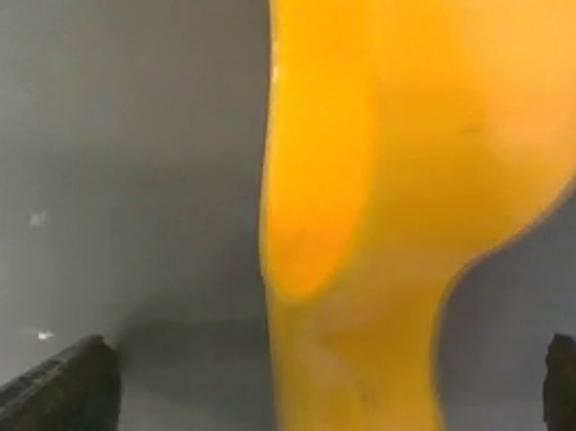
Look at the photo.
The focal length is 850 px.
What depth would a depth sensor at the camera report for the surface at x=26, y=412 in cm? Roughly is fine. ~11 centimeters
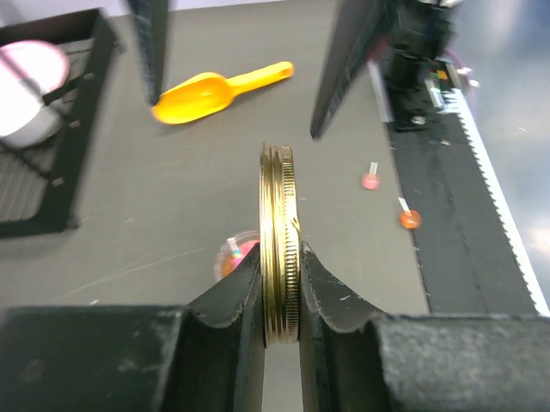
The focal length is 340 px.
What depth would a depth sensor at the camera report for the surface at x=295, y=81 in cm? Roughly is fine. ~56 centimeters
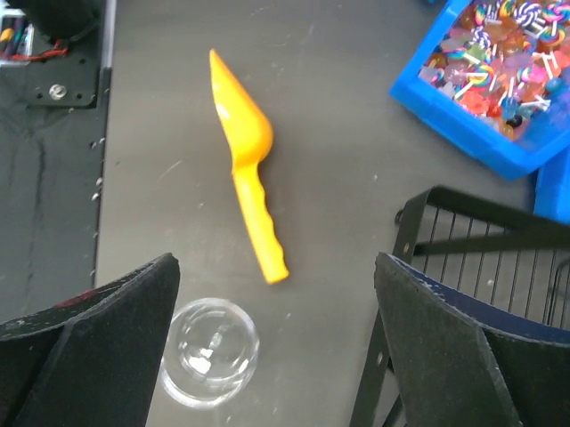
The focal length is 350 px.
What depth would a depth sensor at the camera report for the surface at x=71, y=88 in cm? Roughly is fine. ~36 centimeters
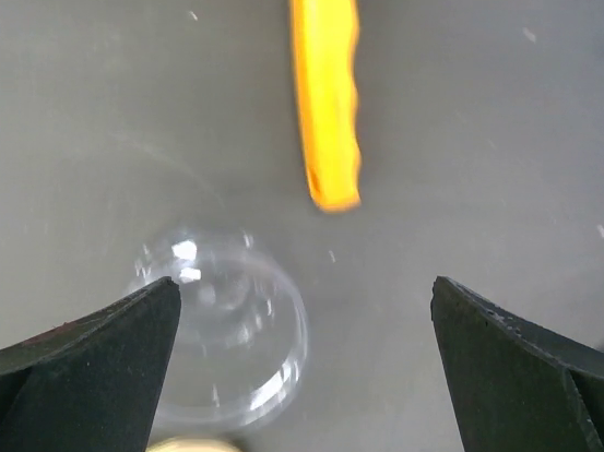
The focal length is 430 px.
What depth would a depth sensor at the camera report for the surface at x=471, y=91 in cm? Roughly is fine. ~23 centimeters
